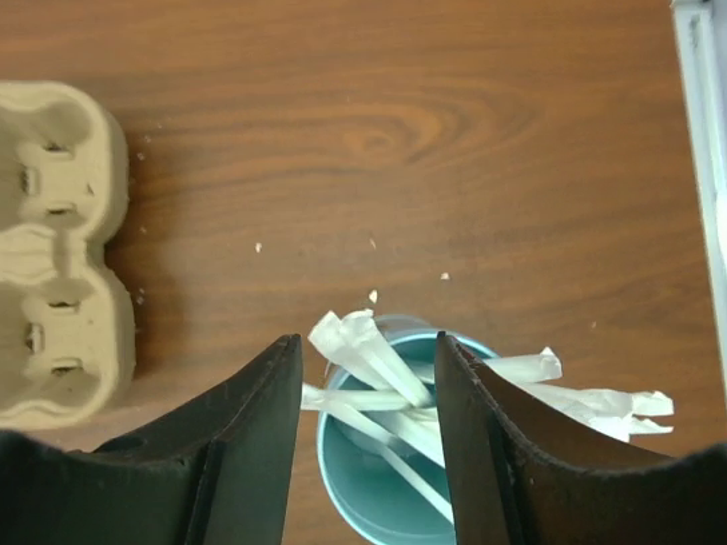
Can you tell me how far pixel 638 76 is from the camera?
0.420m

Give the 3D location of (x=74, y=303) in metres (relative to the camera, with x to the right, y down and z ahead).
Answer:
(-0.198, 0.022, 0.360)

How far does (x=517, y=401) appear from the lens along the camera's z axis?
0.094 meters

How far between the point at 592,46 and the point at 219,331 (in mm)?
369

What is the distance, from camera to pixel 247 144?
0.399 metres

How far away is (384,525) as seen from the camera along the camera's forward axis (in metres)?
0.250

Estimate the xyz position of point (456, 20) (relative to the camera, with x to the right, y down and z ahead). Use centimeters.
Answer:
(7.3, -19.8, 41.3)

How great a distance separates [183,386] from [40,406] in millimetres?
93

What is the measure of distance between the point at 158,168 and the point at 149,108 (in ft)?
0.151

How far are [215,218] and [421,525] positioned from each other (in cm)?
25.7

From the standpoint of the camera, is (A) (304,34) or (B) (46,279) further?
(A) (304,34)

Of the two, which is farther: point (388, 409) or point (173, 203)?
point (173, 203)

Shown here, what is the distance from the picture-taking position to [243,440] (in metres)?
0.081

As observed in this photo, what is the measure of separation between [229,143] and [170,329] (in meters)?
0.146

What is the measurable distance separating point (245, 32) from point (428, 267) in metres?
0.227

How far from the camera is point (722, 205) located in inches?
16.93

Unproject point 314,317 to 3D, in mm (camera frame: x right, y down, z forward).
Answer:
(-37, 34, 396)

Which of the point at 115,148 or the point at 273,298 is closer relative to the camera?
the point at 115,148

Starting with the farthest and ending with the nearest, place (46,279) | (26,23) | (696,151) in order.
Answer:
(696,151) → (26,23) → (46,279)

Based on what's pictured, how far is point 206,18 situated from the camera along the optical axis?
401 millimetres

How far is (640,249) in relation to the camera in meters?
0.414

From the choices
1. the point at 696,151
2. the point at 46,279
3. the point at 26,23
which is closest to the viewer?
the point at 46,279

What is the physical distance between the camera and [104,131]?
32.7cm
